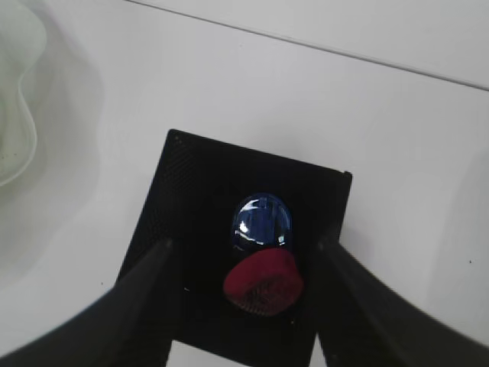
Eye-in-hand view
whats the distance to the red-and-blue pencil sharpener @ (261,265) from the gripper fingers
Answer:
about 0.009 m
